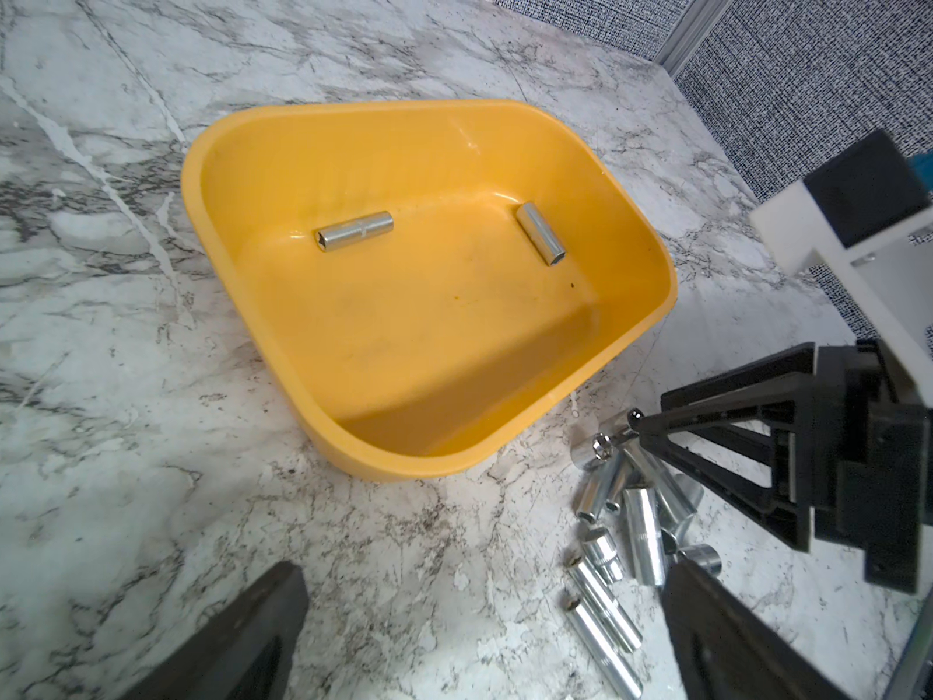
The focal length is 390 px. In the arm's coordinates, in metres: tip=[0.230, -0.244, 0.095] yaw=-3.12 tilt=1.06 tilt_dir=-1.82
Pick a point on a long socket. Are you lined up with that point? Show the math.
Long socket: pixel (619, 625)
Where the gripper would land if lowered vertically: (390, 588)
Gap right in the image ≈ 0.110 m
Gap up in the image ≈ -0.014 m
Image right, in the arm's axes = (cos(yaw), sin(yaw)) = (cos(-3.12), sin(-3.12)) = (-1.000, -0.022)
Image up, in the arm's axes = (-sin(yaw), cos(yaw)) = (0.022, -1.000)
Move = gap right · image right + gap up · image up = 0.110 · (-1.000, -0.022) + (-0.014) · (0.022, -1.000) = (-0.110, 0.012) m
Goal = tip + move = (0.230, -0.244) + (-0.110, 0.012) = (0.120, -0.232) m
Distance to move = √((-0.110)² + 0.012²) = 0.111 m
Lined up (within 0.02 m)? 0.111 ≥ 0.02, so no
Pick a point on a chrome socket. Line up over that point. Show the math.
Chrome socket: pixel (600, 550)
Where the gripper would land if lowered vertically: (390, 588)
Gap right in the image ≈ 0.102 m
Gap up in the image ≈ 0.016 m
Image right, in the arm's axes = (cos(yaw), sin(yaw)) = (cos(-3.12), sin(-3.12)) = (-1.000, -0.022)
Image up, in the arm's axes = (-sin(yaw), cos(yaw)) = (0.022, -1.000)
Move = gap right · image right + gap up · image up = 0.102 · (-1.000, -0.022) + 0.016 · (0.022, -1.000) = (-0.102, -0.018) m
Goal = tip + move = (0.230, -0.244) + (-0.102, -0.018) = (0.128, -0.262) m
Distance to move = √((-0.102)² + (-0.018)²) = 0.104 m
Already lined up (within 0.02 m)? 0.104 ≥ 0.02, so no
